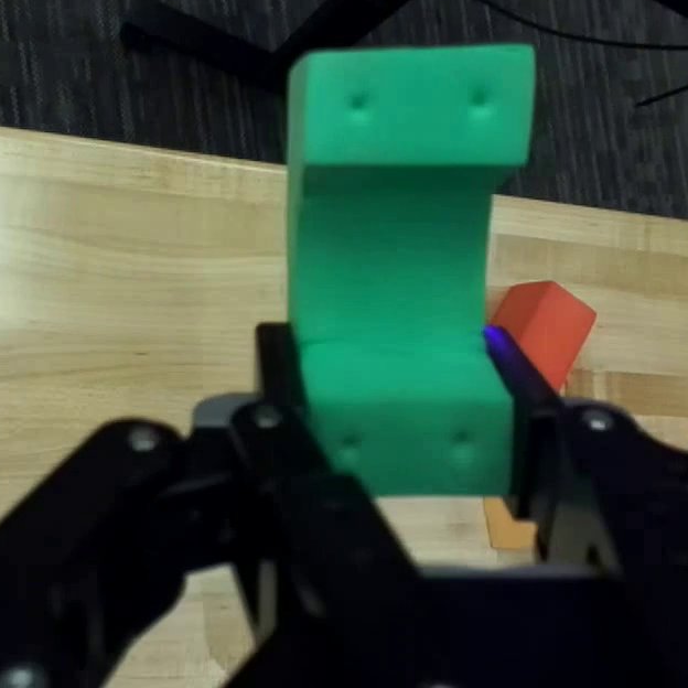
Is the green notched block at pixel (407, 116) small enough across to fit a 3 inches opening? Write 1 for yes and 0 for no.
1
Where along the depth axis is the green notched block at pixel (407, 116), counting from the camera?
Around 5.4 inches
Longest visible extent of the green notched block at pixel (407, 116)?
Around 3.1 inches
